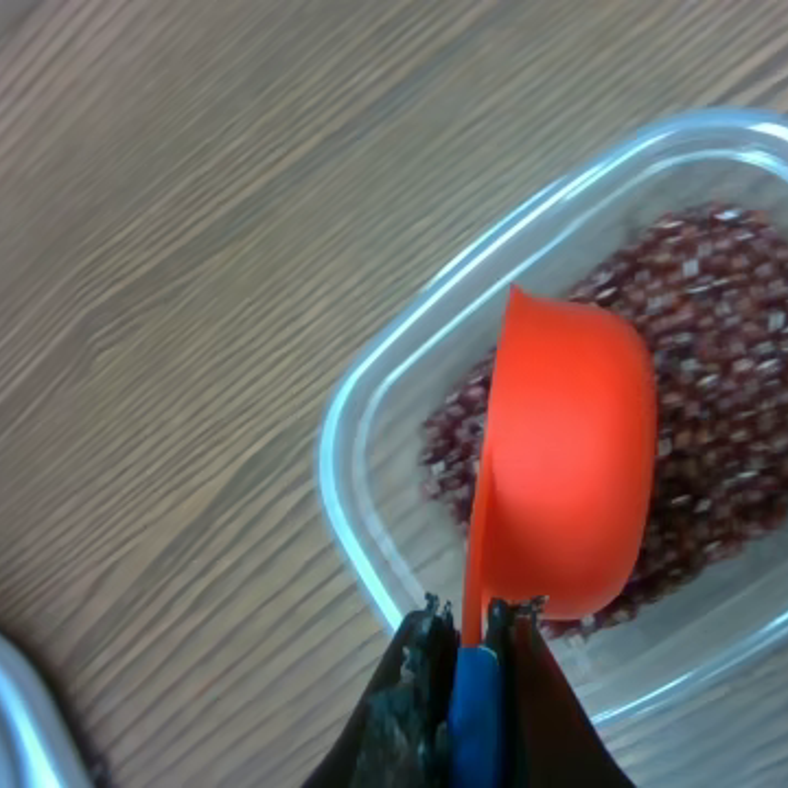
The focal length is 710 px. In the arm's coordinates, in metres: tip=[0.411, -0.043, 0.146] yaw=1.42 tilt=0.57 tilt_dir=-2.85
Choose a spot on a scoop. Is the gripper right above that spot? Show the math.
Scoop: at (563, 447)
Where the gripper would land: (528, 612)
Offset right in the picture ≈ 0.006 m
Offset up in the picture ≈ 0.027 m
Picture right, in the arm's axes = (cos(yaw), sin(yaw)) = (cos(1.42), sin(1.42)) = (0.150, 0.989)
Picture up, in the arm's axes = (-sin(yaw), cos(yaw)) = (-0.989, 0.150)
Move = offset right × picture right + offset up × picture up = 0.006 × (0.150, 0.989) + 0.027 × (-0.989, 0.150) = (-0.026, 0.010) m
New position = tip + move = (0.411, -0.043) + (-0.026, 0.010) = (0.385, -0.033) m
Length of the move = √((-0.026)² + 0.010²) = 0.028 m
Lined up (within 0.02 m)? 0.028 ≥ 0.02, so no
